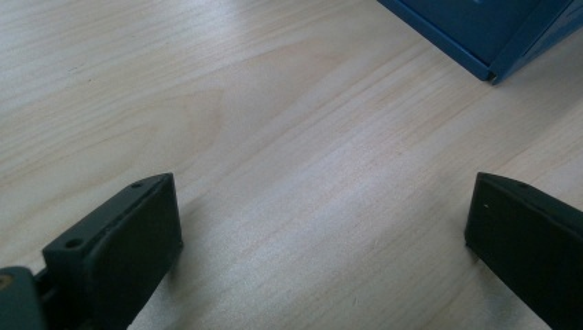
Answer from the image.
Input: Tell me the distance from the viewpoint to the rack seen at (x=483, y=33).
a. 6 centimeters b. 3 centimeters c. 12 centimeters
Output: c
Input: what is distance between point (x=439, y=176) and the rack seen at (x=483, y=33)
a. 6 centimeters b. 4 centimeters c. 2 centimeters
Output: a
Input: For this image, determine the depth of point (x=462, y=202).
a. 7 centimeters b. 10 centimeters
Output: b
